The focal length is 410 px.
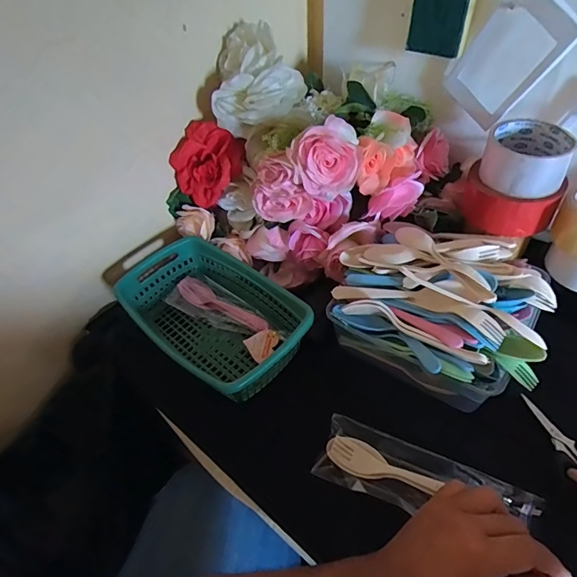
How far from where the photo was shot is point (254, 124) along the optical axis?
51.4 cm

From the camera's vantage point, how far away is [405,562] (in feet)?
1.037

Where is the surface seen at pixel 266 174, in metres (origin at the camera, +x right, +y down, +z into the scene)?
(-0.027, -0.137, 0.495)

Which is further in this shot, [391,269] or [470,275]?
[391,269]

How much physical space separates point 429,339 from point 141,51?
0.442 m

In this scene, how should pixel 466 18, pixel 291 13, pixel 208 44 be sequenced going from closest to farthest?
pixel 466 18 → pixel 208 44 → pixel 291 13

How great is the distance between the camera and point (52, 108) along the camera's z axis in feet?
1.189

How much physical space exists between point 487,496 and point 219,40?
624mm

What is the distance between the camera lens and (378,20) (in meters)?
0.552

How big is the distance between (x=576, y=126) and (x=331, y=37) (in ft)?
1.206

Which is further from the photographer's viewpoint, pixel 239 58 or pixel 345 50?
pixel 345 50

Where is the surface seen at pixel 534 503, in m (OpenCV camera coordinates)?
(0.223, 0.195, 0.375)

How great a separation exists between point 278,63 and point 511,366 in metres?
0.439

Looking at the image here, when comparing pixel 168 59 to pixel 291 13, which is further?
pixel 291 13

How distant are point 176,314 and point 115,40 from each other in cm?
33.6

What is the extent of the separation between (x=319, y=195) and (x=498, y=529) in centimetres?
36.9

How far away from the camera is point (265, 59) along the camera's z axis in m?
0.519

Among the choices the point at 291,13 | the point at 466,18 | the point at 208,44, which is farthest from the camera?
the point at 291,13

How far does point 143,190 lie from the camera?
27.12 inches

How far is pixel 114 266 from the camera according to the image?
0.576 meters

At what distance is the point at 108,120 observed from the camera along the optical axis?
49.1cm

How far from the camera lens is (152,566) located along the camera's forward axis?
421 mm

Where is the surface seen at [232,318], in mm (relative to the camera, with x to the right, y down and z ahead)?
(-71, 38, 527)
